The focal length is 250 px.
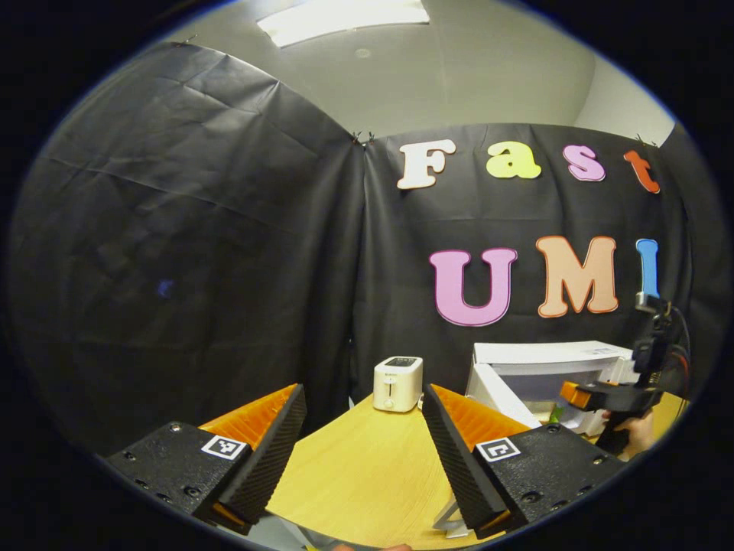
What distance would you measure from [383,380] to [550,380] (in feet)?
1.471

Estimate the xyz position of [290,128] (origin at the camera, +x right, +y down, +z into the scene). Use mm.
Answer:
(-253, -562, 652)

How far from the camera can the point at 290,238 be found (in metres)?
0.669

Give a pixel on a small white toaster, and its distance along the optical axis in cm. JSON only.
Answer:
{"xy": [397, 383], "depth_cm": 62.0}

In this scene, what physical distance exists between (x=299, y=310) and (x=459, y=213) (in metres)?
0.670

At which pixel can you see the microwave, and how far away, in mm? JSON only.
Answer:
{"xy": [542, 367], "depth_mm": 356}

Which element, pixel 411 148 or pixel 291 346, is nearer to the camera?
pixel 291 346

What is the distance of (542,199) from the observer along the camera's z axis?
26.75 inches

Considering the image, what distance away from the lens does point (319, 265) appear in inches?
30.53

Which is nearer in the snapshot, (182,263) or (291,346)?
(182,263)

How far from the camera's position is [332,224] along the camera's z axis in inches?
33.67

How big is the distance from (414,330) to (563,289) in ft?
1.784

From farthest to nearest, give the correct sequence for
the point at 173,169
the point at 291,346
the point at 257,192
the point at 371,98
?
1. the point at 371,98
2. the point at 291,346
3. the point at 257,192
4. the point at 173,169

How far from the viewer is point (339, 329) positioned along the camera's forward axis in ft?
2.748

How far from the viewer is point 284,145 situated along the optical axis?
638 millimetres

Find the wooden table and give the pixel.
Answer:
(366, 474)

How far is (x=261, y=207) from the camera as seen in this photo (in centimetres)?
57.5

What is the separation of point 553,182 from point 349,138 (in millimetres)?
944

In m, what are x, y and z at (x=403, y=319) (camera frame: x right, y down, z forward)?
(0.130, 0.178, 0.853)

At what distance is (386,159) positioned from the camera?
107.4 cm
